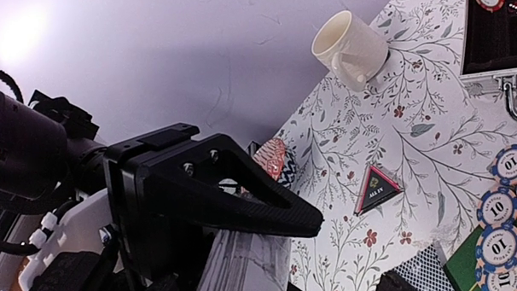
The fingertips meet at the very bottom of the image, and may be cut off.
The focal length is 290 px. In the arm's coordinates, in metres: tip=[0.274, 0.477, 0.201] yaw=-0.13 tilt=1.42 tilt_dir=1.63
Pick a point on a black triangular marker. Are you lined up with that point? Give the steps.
Black triangular marker: at (380, 189)
Going straight down, the gripper lands at: (278, 290)
Error right in the picture ≈ -0.035 m (measured in the arm's xy plane; from this camera angle, the point appears right of the landing spot)
Error up in the picture ≈ 0.166 m
Picture right, in the arm's axes = (cos(yaw), sin(yaw)) = (cos(-0.13), sin(-0.13)) = (0.992, -0.130)
Picture up, in the arm's axes = (-sin(yaw), cos(yaw)) = (0.130, 0.992)
Move = error right × picture right + error up × picture up = -0.035 × (0.992, -0.130) + 0.166 × (0.130, 0.992) = (-0.013, 0.169) m
Target = tip + move = (0.274, 0.477) + (-0.013, 0.169) = (0.261, 0.646) m
Distance to move = √((-0.013)² + 0.169²) = 0.169 m
Lined up (within 0.02 m)? 0.169 ≥ 0.02, so no
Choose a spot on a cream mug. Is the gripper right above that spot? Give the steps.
Cream mug: at (350, 49)
Going straight down, the gripper lands at: (278, 290)
Error right in the picture ≈ 0.032 m
Error up in the picture ≈ 0.348 m
Picture right, in the arm's axes = (cos(yaw), sin(yaw)) = (cos(-0.13), sin(-0.13)) = (0.992, -0.130)
Picture up, in the arm's axes = (-sin(yaw), cos(yaw)) = (0.130, 0.992)
Move = error right × picture right + error up × picture up = 0.032 × (0.992, -0.130) + 0.348 × (0.130, 0.992) = (0.077, 0.341) m
Target = tip + move = (0.274, 0.477) + (0.077, 0.341) = (0.351, 0.818) m
Distance to move = √(0.077² + 0.341²) = 0.350 m
Lined up (within 0.02 m)? 0.350 ≥ 0.02, so no
